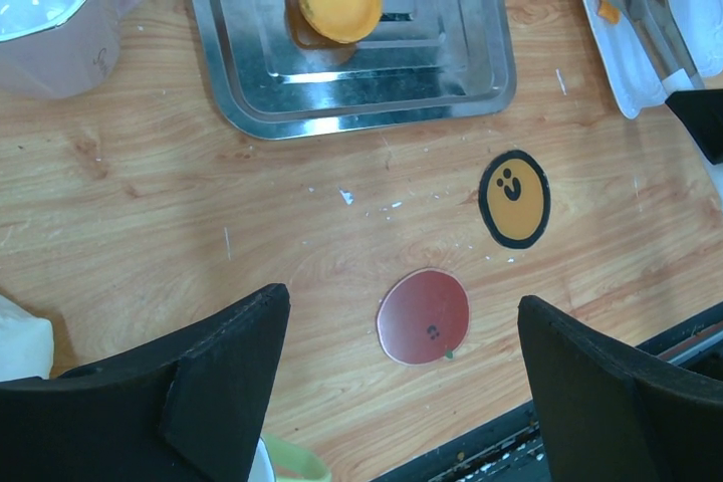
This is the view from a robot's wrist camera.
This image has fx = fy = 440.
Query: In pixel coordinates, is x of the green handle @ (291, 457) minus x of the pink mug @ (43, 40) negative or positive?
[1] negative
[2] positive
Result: 2
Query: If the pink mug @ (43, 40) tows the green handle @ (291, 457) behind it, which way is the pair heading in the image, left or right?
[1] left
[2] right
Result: 1
